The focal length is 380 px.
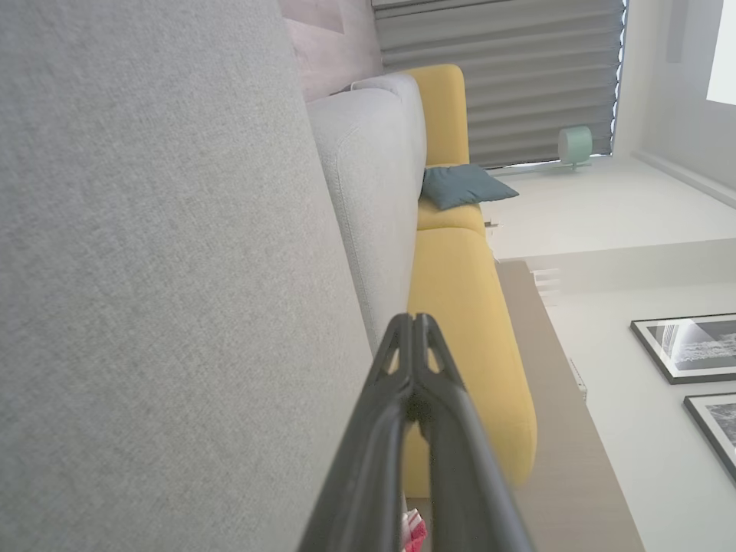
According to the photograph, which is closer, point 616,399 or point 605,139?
point 616,399

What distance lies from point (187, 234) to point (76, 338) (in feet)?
0.240

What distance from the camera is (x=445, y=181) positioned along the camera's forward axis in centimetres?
200.4

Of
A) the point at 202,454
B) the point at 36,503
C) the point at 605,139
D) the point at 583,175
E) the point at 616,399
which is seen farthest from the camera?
the point at 605,139

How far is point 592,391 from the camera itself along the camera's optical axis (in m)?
1.446

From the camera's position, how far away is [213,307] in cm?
21.2

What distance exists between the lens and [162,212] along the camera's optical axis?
0.186m

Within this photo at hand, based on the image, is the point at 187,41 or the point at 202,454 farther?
the point at 187,41

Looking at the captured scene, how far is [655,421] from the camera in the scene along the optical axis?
49.43 inches

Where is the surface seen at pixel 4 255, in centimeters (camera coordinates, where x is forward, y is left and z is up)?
(12.5, 11.4, 0.6)

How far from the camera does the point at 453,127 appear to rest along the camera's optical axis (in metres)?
2.709

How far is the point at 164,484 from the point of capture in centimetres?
17.2

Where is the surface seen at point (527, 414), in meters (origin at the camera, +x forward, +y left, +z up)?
(0.825, -0.372, -0.323)

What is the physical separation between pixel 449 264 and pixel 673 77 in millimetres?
2978

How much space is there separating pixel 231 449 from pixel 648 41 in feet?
13.898

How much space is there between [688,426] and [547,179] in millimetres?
2403

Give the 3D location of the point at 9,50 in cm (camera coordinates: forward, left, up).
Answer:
(13.2, 11.8, 7.5)

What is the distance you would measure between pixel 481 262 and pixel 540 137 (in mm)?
2726

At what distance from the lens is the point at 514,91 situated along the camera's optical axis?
334.4 centimetres

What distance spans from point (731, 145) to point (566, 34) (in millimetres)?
1632

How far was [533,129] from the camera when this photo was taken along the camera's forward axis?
11.405 feet

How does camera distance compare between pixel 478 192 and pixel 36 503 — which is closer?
pixel 36 503

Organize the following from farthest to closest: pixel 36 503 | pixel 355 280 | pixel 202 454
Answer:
1. pixel 355 280
2. pixel 202 454
3. pixel 36 503
